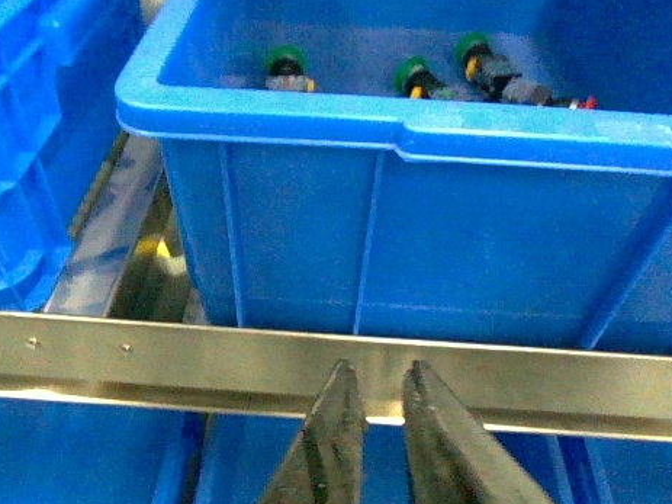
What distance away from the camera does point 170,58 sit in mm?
260

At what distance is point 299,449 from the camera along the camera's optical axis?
7.5 cm

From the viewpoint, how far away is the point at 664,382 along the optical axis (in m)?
0.312

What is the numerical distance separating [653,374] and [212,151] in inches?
9.92

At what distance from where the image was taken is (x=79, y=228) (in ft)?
1.319

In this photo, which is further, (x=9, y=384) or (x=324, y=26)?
(x=324, y=26)

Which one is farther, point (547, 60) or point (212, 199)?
point (547, 60)

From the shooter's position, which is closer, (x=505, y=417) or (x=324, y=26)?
(x=505, y=417)

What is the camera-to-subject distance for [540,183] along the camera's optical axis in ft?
0.834

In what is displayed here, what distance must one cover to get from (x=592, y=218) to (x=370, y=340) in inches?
4.75

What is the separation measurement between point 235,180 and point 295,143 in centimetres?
4.2

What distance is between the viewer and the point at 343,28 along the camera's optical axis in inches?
26.49

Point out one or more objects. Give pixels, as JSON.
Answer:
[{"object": "metal rail", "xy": [74, 359]}, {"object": "red button", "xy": [588, 103]}]

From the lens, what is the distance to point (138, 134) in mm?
234

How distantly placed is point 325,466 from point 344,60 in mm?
584

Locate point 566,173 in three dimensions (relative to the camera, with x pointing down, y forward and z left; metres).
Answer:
(-0.034, 0.250, -0.099)

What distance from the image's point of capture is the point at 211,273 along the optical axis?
0.310 meters

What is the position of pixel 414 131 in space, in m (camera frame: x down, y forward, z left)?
(-0.046, 0.220, -0.030)
